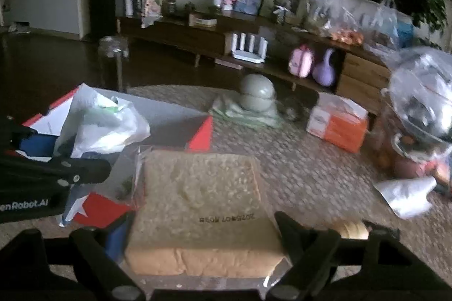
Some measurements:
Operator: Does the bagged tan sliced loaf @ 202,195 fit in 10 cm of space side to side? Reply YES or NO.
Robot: YES
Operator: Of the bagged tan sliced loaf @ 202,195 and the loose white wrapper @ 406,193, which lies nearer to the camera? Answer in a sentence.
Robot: From the camera's viewpoint, the closer of the bagged tan sliced loaf @ 202,195 and the loose white wrapper @ 406,193 is the bagged tan sliced loaf.
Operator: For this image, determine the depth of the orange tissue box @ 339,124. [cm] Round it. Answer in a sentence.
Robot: The z-distance from the camera to the orange tissue box @ 339,124 is 54 cm.
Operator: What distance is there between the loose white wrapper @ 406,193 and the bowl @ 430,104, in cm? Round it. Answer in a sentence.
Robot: The distance from the loose white wrapper @ 406,193 to the bowl @ 430,104 is 18 cm.
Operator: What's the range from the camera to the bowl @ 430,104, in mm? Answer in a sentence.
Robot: The bowl @ 430,104 lies at roughly 354 mm from the camera.
